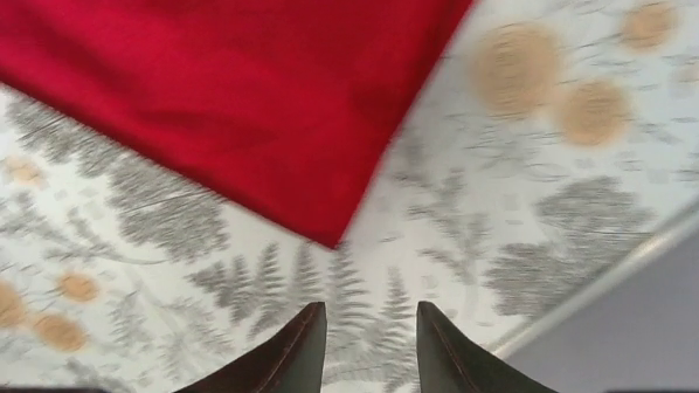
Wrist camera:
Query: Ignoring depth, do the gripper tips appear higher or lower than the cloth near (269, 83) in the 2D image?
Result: lower
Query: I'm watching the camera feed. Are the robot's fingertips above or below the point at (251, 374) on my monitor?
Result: above
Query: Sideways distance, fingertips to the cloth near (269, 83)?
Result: left 0.044 meters
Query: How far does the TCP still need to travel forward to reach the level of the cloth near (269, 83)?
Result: 0.101 meters
